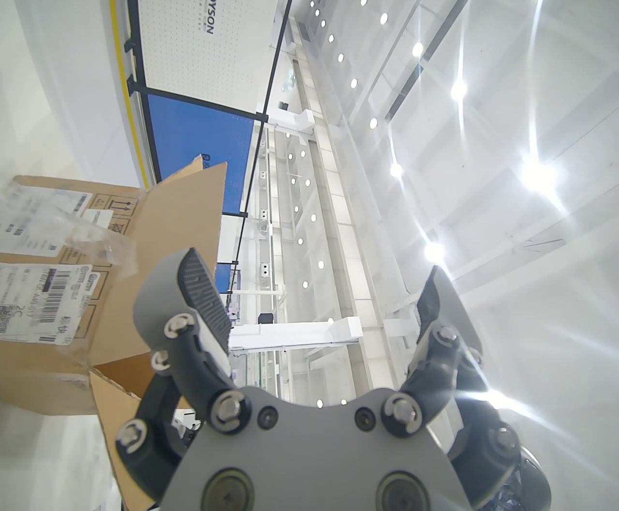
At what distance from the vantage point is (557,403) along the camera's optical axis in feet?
8.787

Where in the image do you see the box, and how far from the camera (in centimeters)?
(159,233), 24.6 centimeters

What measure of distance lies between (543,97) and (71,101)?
16.027 ft

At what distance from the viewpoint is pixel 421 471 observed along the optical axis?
0.159ft

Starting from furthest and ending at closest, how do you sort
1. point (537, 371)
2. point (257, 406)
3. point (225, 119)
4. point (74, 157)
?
point (537, 371), point (225, 119), point (74, 157), point (257, 406)

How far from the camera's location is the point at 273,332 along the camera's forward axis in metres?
5.478

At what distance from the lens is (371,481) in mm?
47

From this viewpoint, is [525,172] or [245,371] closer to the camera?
[525,172]

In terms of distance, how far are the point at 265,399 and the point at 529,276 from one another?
4.146 meters

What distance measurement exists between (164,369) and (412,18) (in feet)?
22.331

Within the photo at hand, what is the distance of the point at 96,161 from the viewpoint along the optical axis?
1525 mm

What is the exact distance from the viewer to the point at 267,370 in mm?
6438

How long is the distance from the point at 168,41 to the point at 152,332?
2.508 metres

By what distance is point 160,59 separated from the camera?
5.623 ft

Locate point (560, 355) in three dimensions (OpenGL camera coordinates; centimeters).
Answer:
(314.7, -129.8, -270.4)

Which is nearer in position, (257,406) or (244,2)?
(257,406)

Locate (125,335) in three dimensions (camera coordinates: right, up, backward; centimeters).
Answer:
(-16.6, -7.0, -19.2)

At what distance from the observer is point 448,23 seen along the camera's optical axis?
148.80 inches
